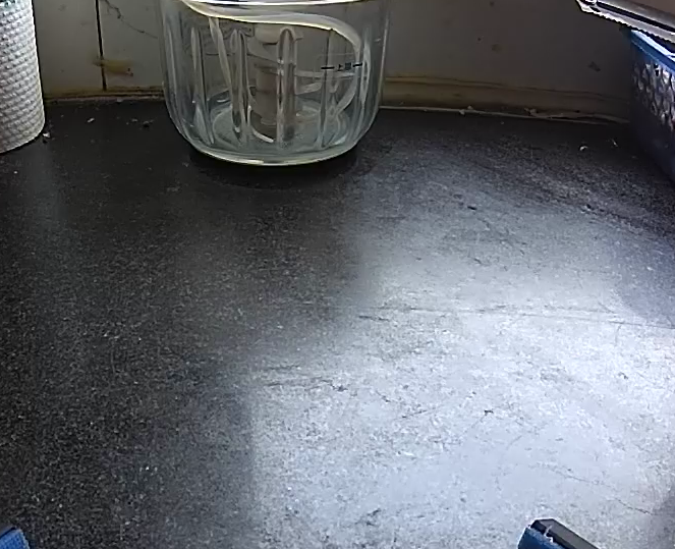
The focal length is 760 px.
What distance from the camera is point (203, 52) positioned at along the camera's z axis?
273 millimetres

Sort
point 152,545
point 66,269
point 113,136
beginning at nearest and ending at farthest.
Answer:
point 152,545
point 66,269
point 113,136

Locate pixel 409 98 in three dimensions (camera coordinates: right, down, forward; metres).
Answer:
(0.036, -0.088, 0.370)

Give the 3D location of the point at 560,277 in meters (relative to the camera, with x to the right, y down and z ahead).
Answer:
(0.073, 0.000, 0.243)

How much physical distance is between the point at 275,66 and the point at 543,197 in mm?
115

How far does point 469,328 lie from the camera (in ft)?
0.711

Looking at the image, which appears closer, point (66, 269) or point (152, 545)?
point (152, 545)

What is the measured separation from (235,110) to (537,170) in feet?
0.420

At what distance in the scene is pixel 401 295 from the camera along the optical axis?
9.05 inches

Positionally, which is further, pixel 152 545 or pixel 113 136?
pixel 113 136

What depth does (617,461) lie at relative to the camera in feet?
0.570

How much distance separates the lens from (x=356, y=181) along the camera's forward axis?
294 mm

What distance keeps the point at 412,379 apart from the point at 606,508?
61 millimetres

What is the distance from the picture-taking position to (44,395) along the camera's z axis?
183mm

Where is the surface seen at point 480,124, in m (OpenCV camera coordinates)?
(0.068, -0.071, 0.352)

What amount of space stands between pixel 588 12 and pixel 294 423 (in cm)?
24.4

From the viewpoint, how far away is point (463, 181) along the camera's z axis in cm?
30.0

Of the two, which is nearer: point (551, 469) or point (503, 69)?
point (551, 469)

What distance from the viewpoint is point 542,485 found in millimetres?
167

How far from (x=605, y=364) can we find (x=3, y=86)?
0.264 meters

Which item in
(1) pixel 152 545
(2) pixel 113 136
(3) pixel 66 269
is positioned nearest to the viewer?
(1) pixel 152 545

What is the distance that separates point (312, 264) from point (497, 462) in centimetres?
9.5

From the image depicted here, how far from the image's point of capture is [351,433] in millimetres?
179
